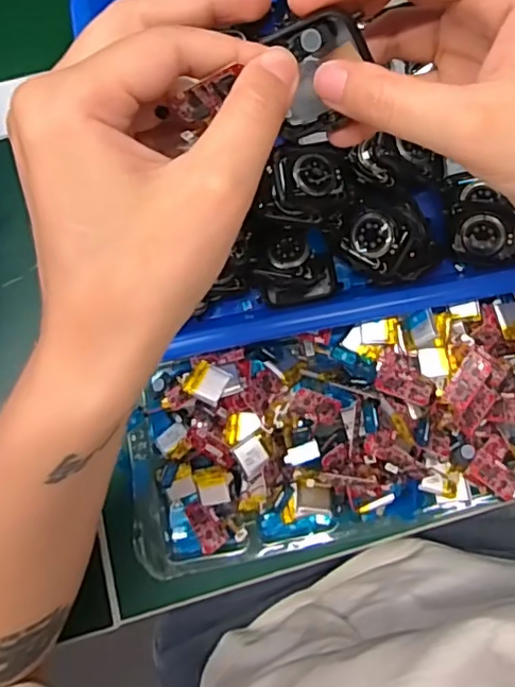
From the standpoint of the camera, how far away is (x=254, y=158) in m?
0.165

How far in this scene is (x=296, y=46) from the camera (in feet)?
0.587

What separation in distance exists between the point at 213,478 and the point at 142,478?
39 millimetres

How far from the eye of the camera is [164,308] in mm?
176

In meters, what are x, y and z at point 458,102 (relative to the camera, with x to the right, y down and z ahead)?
(0.060, -0.073, 0.166)

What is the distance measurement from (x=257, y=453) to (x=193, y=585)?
0.081 meters

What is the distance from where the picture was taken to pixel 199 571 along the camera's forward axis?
13.78 inches

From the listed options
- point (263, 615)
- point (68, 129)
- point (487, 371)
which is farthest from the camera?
point (263, 615)

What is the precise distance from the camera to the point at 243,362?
0.342 meters

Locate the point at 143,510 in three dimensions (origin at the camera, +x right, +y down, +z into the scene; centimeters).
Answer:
(-5.9, 8.7, 35.4)

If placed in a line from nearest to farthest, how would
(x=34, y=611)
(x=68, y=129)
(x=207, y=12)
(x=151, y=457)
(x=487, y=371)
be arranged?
(x=68, y=129) → (x=207, y=12) → (x=34, y=611) → (x=487, y=371) → (x=151, y=457)

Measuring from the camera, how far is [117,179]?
159 millimetres

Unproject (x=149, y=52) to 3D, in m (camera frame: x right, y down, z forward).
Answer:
(-0.031, -0.082, 0.162)

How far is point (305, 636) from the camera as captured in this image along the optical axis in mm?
469

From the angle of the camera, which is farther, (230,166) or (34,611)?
(34,611)

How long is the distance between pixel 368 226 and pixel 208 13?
0.159 m

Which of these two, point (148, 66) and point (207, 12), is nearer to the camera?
point (148, 66)

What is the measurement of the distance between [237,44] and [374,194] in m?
0.177

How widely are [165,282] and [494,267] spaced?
22.4cm

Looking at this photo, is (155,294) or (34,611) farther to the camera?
(34,611)

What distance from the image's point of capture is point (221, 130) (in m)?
0.164

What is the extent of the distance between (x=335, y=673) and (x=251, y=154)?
0.249m

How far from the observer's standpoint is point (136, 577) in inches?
14.23
